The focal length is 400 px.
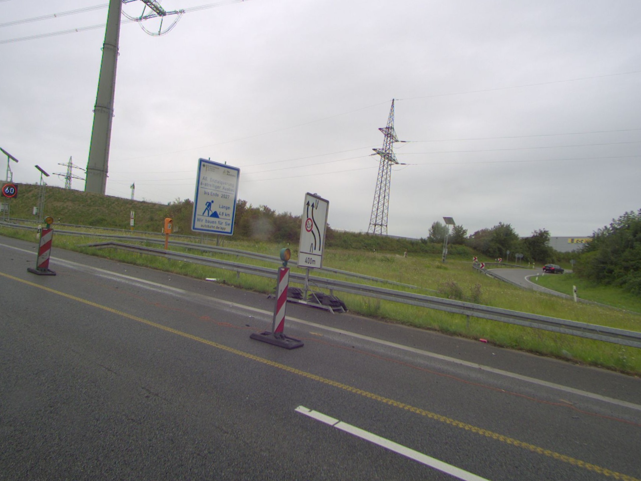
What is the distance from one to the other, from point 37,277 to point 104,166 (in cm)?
7783

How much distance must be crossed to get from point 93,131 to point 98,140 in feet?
7.01

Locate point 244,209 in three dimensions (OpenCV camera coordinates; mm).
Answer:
(-12982, -5016, 66452)

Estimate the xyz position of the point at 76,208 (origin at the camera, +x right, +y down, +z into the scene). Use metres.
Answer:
(-37.81, -4.75, 59.65)

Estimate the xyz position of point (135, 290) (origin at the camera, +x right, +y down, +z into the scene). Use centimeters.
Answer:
(-458, 119, 954)

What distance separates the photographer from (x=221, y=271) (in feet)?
50.8

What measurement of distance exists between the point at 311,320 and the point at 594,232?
58.4 m

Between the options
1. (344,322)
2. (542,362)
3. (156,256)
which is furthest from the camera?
(156,256)

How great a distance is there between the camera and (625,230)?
46964 mm

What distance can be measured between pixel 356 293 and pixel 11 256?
38.8 ft

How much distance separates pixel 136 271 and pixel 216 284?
10.3 ft

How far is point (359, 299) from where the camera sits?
1311 centimetres

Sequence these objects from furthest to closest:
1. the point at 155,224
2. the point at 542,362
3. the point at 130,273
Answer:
the point at 155,224, the point at 130,273, the point at 542,362

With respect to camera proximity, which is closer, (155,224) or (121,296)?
(121,296)

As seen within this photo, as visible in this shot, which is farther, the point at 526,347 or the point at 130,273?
the point at 130,273

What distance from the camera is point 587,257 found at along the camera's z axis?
4847cm

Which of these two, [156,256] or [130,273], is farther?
[156,256]

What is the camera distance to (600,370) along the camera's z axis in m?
7.86

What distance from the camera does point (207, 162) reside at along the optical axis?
2350cm

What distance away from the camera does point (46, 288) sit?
8.07 metres

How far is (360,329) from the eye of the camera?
28.1 ft

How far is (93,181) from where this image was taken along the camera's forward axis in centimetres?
7584

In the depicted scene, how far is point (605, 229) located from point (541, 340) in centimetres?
5017
